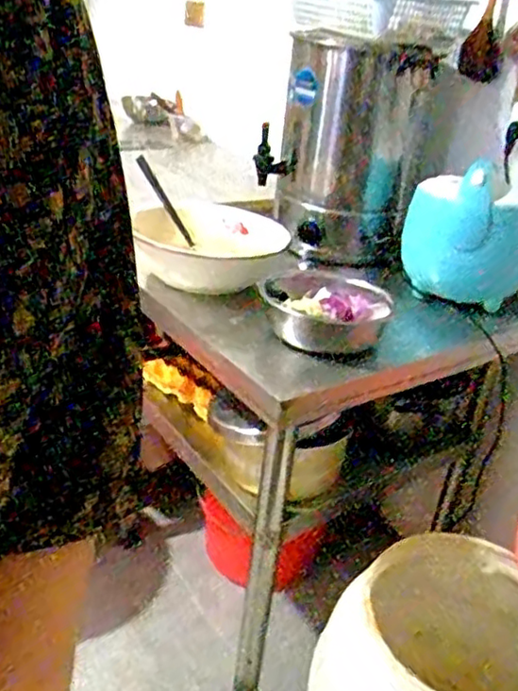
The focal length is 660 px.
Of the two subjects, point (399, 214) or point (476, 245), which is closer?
point (476, 245)

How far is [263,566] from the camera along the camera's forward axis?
1103 mm

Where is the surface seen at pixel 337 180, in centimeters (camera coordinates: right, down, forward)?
(15.3, -32.1, 125.8)

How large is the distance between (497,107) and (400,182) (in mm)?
216

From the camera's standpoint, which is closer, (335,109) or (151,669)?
(335,109)

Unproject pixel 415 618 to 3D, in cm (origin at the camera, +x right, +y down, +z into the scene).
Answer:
(29.3, 50.9, 124.2)

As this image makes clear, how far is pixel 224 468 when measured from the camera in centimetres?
115.3

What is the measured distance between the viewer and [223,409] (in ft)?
3.547

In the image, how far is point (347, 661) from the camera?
2.957 ft

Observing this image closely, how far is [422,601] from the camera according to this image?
1231 millimetres

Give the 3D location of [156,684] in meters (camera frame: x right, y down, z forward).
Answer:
(-0.200, 0.663, 1.329)

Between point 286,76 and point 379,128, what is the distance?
22.0 centimetres

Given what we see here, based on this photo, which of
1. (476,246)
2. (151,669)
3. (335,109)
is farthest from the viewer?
(151,669)

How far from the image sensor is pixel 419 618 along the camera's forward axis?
123.6 centimetres

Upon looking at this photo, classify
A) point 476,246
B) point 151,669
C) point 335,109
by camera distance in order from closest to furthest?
1. point 476,246
2. point 335,109
3. point 151,669

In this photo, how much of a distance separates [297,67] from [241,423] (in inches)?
26.60

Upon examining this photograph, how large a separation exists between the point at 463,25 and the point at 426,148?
0.767ft

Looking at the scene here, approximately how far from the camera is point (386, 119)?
46.48 inches

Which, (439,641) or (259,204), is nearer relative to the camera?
(439,641)

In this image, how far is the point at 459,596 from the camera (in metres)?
1.172

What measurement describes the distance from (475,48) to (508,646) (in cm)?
103.8

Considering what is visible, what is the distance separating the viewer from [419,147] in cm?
116.9

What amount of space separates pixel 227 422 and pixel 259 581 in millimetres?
275
